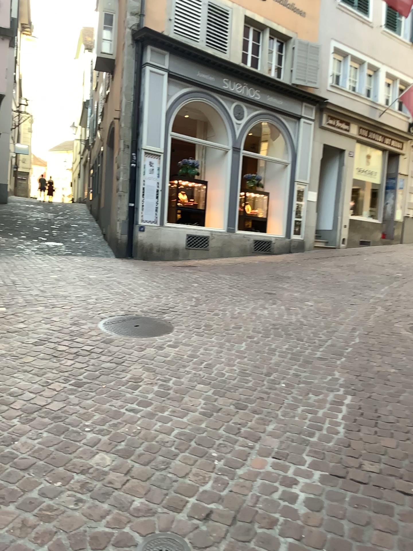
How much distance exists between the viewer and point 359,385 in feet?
11.0

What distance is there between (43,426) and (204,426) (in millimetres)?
882

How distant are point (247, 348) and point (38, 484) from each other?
91.7 inches

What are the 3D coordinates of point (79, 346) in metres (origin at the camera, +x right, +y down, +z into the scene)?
(-1.01, 0.62, 3.66)

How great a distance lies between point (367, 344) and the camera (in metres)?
4.33

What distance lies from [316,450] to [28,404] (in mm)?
1646

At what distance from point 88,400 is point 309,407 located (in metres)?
1.41

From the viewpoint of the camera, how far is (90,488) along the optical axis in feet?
6.54

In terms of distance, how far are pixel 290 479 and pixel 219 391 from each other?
100 cm

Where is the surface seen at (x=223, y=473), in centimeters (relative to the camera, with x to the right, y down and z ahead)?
(9, 98, 219)

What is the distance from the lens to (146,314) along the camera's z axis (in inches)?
188

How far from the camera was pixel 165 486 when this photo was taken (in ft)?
6.77

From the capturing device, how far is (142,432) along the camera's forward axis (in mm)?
2482

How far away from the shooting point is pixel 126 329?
4215 mm

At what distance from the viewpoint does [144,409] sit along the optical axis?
2.75m

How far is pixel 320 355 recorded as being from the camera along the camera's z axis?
13.1 feet

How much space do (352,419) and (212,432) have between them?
89 centimetres

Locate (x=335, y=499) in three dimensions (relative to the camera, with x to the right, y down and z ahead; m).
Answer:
(0.58, 1.02, 2.04)
